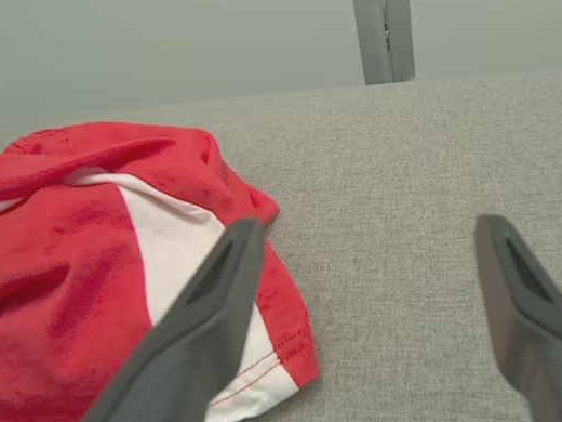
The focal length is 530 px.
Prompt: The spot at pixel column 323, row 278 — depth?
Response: 24.4 cm

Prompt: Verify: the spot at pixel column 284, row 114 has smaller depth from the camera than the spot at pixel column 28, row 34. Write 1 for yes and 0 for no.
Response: 1

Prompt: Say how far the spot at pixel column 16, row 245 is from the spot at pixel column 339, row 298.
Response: 13.1 cm

